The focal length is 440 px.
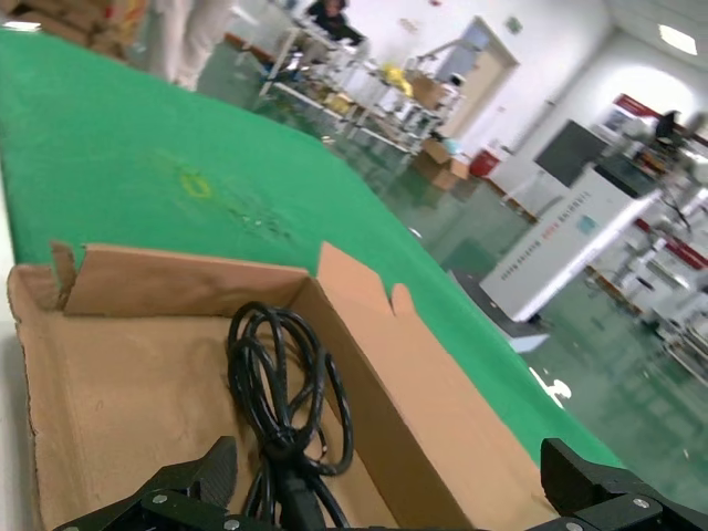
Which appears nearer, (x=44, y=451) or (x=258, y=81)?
(x=44, y=451)

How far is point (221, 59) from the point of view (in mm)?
4190

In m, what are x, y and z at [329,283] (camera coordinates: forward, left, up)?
(0.384, 0.024, -0.014)

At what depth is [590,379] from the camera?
325.0 cm

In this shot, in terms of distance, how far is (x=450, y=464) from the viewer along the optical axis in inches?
13.75

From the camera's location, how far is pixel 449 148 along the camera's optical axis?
5182 mm

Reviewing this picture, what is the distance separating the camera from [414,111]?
525.4 cm

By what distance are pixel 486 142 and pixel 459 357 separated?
275.84 inches

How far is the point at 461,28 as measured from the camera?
5.689m

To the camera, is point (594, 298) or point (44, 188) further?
point (594, 298)

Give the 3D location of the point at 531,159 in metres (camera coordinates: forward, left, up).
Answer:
(6.702, -2.718, 1.682)

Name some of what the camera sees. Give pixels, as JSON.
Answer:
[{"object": "cord", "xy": [282, 387]}]

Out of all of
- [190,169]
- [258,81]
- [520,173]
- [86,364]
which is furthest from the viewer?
[520,173]

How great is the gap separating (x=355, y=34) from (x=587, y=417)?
3.864 meters

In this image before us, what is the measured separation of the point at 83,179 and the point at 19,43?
10.25 inches

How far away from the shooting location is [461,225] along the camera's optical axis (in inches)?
176.40

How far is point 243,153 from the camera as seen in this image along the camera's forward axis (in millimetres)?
631

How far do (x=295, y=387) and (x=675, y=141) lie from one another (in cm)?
251.8
